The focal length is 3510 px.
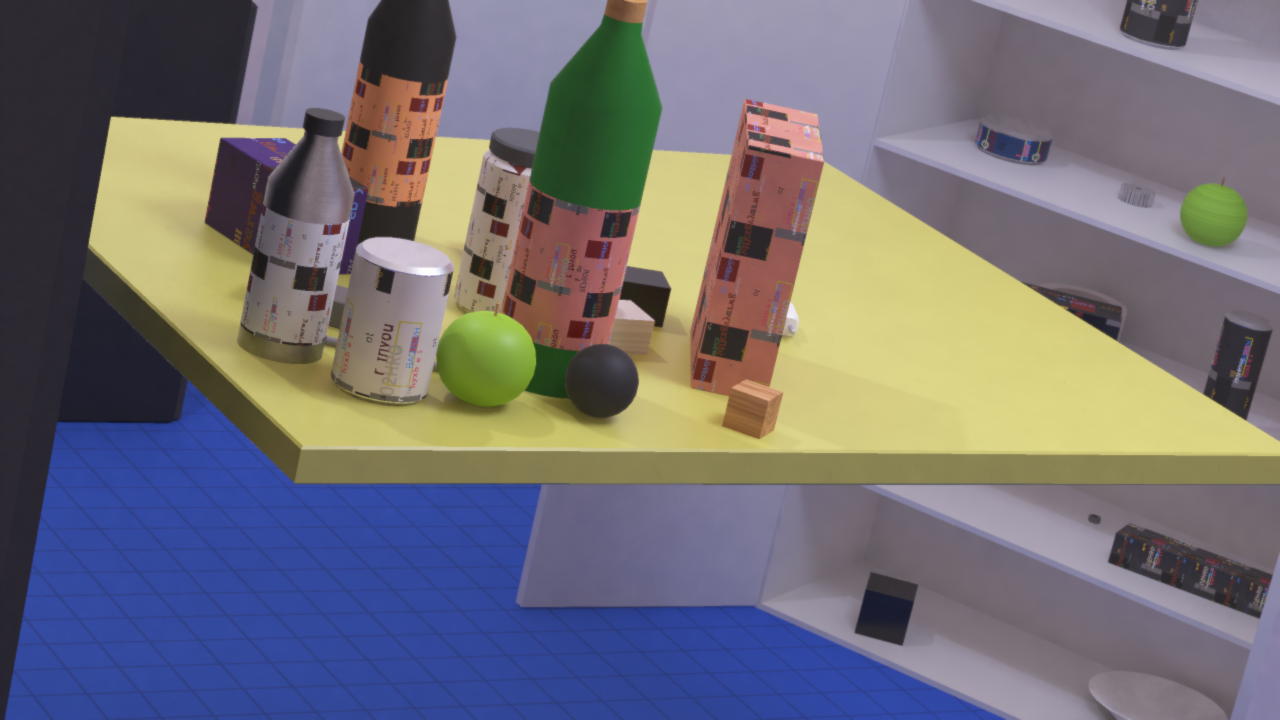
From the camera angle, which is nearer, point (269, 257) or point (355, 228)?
point (269, 257)

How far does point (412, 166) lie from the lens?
9.706 ft

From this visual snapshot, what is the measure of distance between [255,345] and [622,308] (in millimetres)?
352

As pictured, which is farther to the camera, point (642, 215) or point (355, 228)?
point (642, 215)

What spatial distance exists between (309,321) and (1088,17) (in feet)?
4.898

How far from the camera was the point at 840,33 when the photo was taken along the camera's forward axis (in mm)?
3891

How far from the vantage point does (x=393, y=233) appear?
9.756 ft

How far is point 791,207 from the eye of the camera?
2757 mm

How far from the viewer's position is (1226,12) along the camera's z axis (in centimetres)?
398.3

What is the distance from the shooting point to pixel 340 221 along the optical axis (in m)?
2.629

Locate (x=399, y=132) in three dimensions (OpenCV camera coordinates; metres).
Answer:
(-0.202, -0.191, 2.941)

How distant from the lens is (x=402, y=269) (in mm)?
2572

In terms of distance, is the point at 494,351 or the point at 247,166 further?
the point at 247,166

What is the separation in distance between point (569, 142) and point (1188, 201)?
1331 mm

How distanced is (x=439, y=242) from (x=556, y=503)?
0.956 m

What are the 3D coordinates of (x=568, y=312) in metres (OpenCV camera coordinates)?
(-0.055, -0.036, 2.688)

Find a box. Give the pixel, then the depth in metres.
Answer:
(755, 247), 2.767 metres

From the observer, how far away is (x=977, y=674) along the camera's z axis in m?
4.076

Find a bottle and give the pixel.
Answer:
(584, 196)
